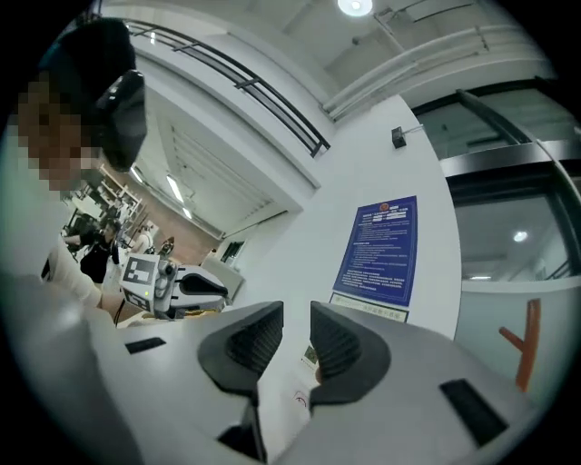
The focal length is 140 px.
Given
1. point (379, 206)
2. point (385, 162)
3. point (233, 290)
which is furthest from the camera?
point (233, 290)

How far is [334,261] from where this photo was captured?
2.096 ft

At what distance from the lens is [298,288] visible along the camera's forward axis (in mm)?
721

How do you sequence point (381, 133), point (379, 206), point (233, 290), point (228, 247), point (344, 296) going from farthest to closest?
point (228, 247) > point (233, 290) > point (381, 133) > point (379, 206) > point (344, 296)

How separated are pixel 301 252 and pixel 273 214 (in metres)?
1.011

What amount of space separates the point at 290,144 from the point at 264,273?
1174 mm

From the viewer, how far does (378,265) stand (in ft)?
1.510

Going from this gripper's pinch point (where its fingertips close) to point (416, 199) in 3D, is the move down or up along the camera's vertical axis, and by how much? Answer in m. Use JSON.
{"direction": "up", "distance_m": 0.200}

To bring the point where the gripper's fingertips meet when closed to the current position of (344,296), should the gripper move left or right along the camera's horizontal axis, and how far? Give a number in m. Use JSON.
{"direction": "right", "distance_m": 0.205}

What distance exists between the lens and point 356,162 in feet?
3.399

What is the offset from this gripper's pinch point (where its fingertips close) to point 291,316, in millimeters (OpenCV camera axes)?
(-3, 360, 519)

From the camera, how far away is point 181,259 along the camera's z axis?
14.681 ft

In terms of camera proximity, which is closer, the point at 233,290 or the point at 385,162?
the point at 385,162

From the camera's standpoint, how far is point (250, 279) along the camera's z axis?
1.283 metres

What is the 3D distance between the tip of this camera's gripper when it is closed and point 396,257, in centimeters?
48.7

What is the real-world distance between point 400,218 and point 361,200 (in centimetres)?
28.4

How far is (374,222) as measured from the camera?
1.898 feet

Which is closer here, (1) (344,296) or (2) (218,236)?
(1) (344,296)

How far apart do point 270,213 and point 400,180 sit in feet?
5.086

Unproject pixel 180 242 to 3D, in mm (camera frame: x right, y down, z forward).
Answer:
(-4504, 327, 4535)

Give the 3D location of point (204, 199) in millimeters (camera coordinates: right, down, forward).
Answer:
(-2192, -849, 2985)

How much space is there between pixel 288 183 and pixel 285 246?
1.902 feet

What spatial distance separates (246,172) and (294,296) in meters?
1.099

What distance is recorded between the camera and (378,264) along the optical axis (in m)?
0.461

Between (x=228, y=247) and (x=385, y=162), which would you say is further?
(x=228, y=247)

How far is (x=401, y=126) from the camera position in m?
0.793

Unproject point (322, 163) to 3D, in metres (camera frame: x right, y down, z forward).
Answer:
(0.382, -0.924, 1.681)
